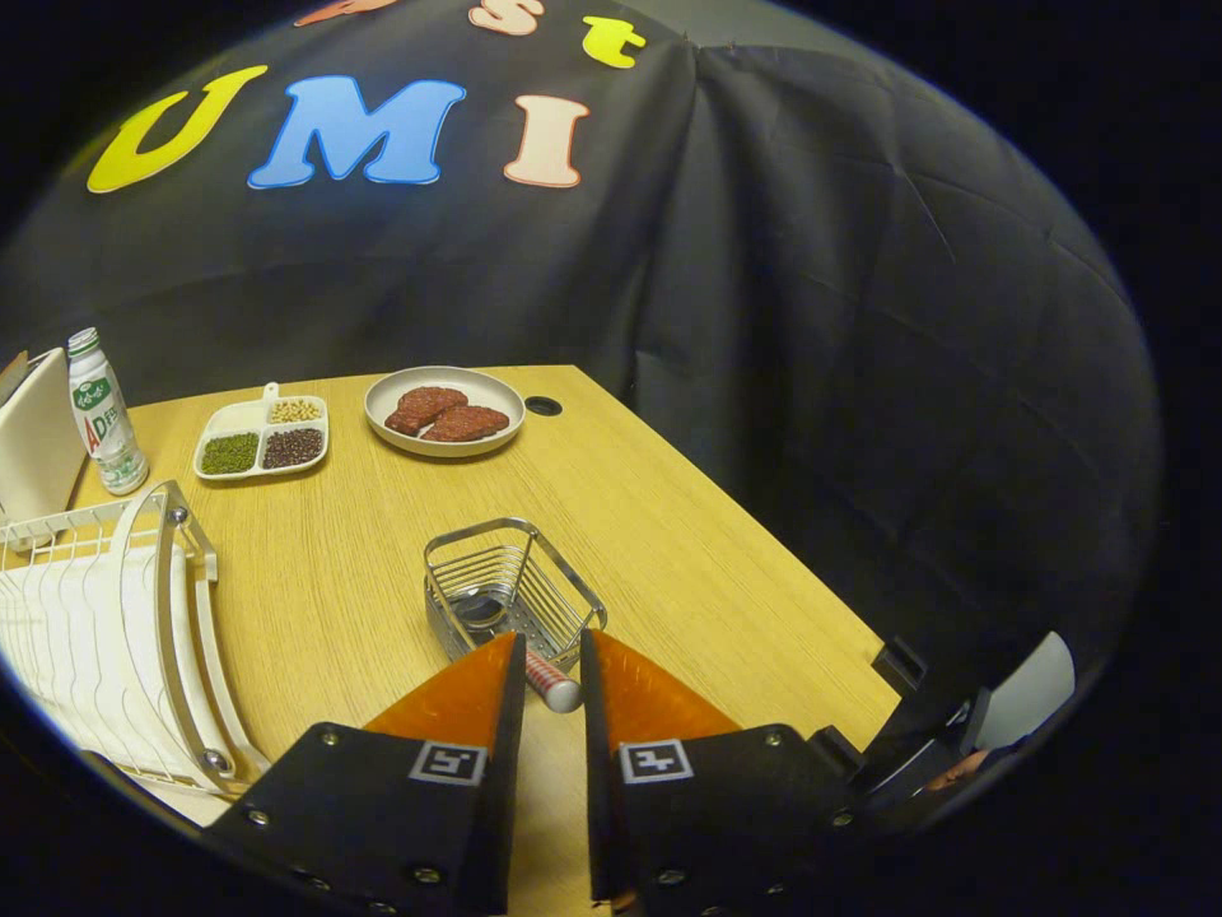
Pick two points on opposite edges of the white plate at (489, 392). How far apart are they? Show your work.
True size ≈ 20.8 cm
Edge pixels: (365, 411), (525, 411)
Apparent size = 525 - 365 = 160 px
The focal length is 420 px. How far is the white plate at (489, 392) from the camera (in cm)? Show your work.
Distance from the camera = focal length × true size / apparent size = 420 × 20.8 / 160 = 54.6 cm
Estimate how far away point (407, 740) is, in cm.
6.5
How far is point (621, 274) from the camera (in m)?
0.848
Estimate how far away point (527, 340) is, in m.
0.847
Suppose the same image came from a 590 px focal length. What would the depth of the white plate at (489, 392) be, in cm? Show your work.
Distance from the camera = focal length × true size / apparent size = 590 × 20.8 / 160 = 76.7 cm
